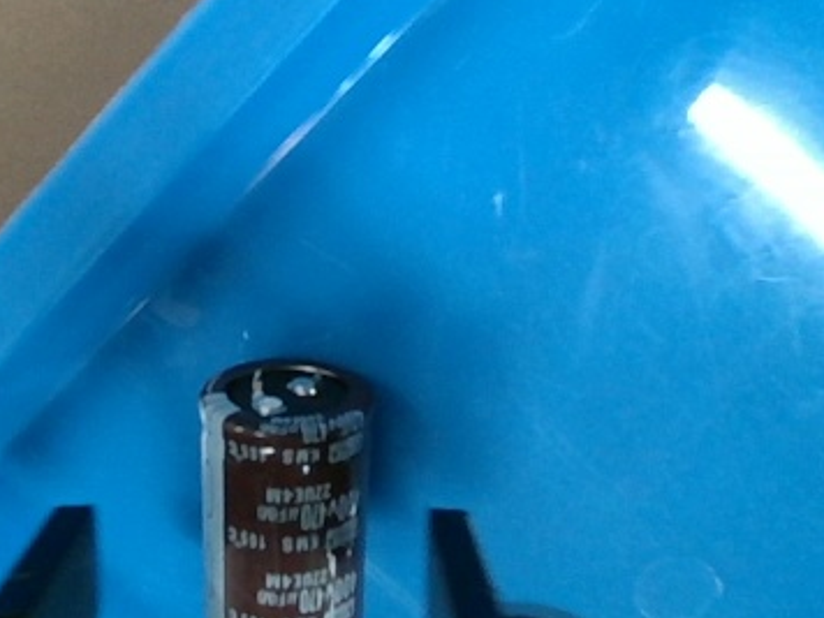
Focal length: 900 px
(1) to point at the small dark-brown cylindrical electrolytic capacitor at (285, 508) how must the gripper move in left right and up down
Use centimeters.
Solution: right 0.6 and up 2.2
